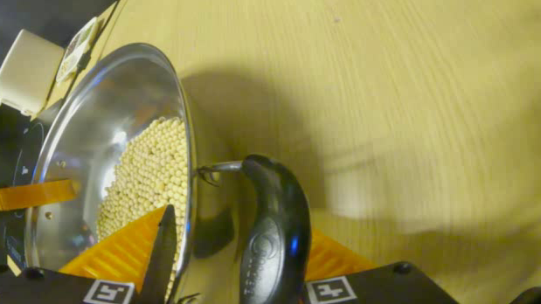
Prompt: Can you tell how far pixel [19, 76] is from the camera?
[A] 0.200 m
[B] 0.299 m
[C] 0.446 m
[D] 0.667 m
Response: [C] 0.446 m

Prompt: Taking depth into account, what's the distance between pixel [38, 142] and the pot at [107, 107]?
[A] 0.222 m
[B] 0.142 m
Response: [A] 0.222 m

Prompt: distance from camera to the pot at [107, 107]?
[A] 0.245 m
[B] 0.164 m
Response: [A] 0.245 m

